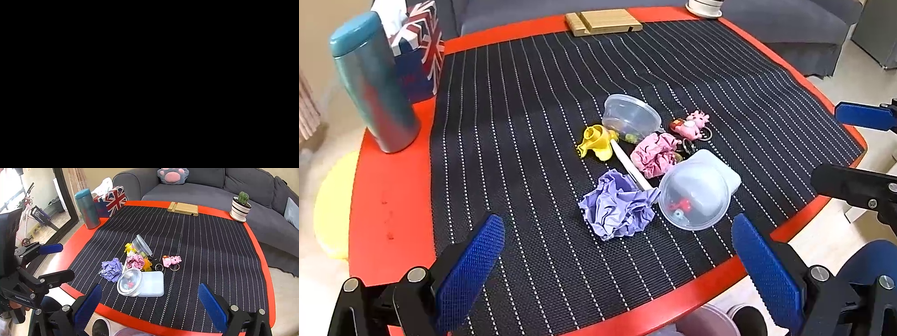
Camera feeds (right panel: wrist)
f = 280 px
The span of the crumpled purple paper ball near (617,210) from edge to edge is 5 cm.
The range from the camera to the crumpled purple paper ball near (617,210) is 20 cm.
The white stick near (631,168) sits 24 cm from the camera.
